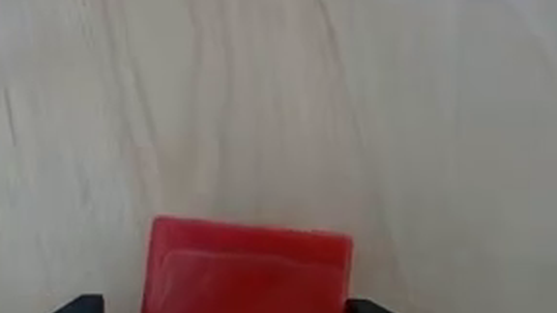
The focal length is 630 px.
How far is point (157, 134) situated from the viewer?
0.125m

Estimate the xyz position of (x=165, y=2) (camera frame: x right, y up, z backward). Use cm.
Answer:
(-2.4, 3.2, -13.1)

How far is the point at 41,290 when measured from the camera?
117 millimetres

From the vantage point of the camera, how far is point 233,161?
126 mm

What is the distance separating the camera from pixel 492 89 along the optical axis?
13.3 centimetres

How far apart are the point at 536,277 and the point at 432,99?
0.039 m

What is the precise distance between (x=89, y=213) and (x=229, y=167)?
0.097 feet

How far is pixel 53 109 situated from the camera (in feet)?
0.408

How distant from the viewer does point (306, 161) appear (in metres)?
0.127

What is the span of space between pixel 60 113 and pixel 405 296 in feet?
0.253

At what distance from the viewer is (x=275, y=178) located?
126 mm

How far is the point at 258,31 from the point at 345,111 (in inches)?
0.93

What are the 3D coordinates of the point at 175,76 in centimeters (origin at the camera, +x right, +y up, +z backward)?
(-2.1, 1.6, -12.8)

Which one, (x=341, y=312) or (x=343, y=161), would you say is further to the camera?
(x=343, y=161)

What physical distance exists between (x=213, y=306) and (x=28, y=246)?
45 mm

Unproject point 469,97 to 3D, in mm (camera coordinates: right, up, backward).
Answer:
(36, 11, -132)

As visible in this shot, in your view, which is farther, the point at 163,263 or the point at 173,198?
the point at 173,198

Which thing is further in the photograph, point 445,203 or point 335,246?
point 445,203

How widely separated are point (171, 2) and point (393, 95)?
0.049m

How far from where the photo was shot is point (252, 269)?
3.99 inches

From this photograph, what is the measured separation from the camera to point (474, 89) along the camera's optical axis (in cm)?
13.2
